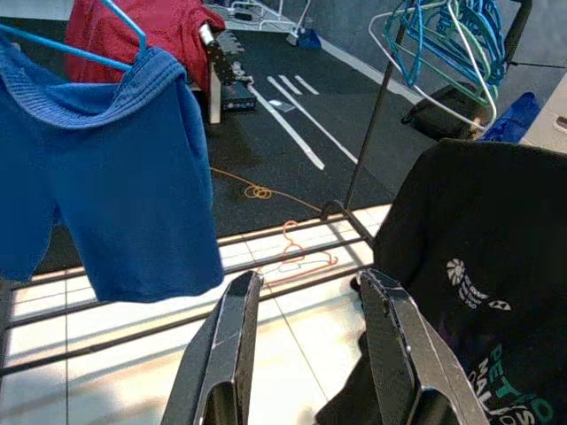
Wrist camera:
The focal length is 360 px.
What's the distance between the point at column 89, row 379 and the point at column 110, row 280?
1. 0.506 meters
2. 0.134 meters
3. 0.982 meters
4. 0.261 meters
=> 1.
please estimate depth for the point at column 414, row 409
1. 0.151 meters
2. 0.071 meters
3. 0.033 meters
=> 2.
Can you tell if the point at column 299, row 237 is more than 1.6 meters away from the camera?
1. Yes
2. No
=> 2.
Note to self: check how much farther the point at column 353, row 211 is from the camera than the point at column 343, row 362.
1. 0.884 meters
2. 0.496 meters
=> 2.
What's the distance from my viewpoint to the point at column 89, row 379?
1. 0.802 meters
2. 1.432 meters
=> 1.
